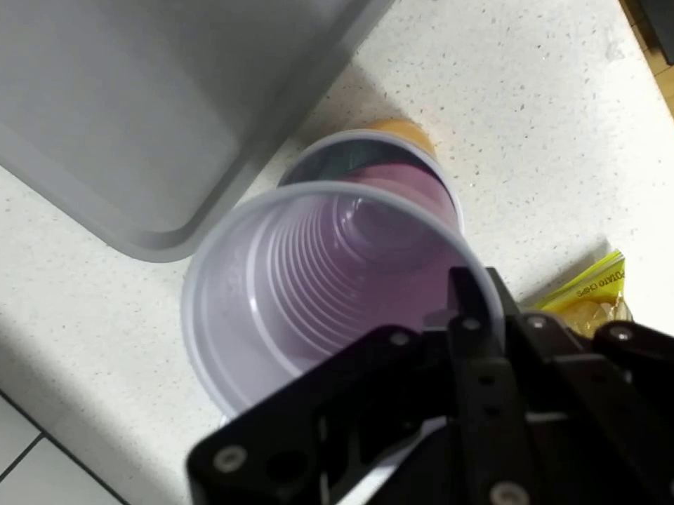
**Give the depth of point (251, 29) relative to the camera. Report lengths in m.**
0.335 meters

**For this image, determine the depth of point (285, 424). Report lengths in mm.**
94 millimeters

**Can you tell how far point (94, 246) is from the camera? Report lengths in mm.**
437 millimeters

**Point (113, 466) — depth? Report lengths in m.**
0.550 meters

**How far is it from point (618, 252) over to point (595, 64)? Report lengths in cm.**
12.4 centimeters

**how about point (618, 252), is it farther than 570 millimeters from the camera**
no

